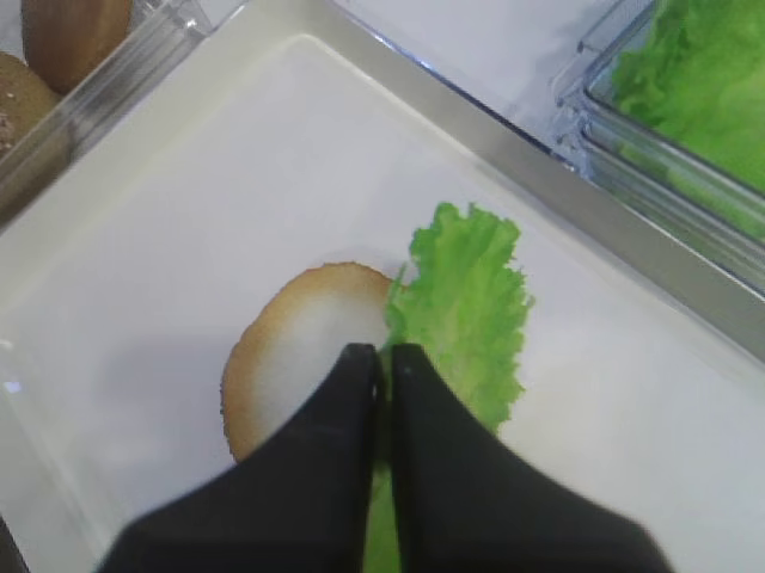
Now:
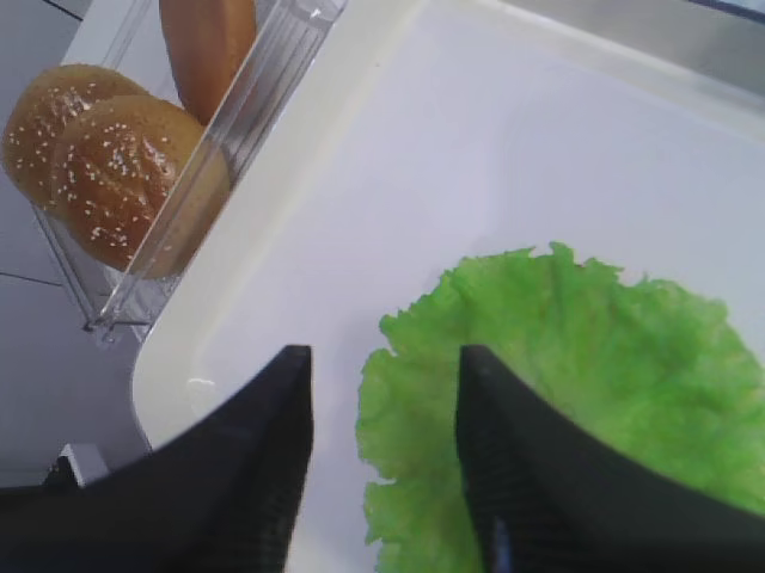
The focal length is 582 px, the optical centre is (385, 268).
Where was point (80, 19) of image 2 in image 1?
out of view
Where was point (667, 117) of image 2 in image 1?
[453, 187]
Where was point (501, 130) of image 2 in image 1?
[335, 167]
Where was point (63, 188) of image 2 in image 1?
out of view
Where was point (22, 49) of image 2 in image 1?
out of view
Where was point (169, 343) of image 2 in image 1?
out of view
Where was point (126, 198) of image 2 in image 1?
out of view
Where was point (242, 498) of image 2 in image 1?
on the gripper
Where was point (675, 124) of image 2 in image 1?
[457, 193]
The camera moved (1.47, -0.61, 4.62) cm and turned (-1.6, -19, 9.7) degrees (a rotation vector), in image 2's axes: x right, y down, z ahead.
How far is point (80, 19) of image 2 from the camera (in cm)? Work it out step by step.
In image 1: out of view, so can't triangulate
Depth by eye ~ 81.3 cm
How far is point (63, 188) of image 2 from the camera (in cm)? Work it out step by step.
In image 1: out of view, so can't triangulate
Depth by eye ~ 29.6 cm
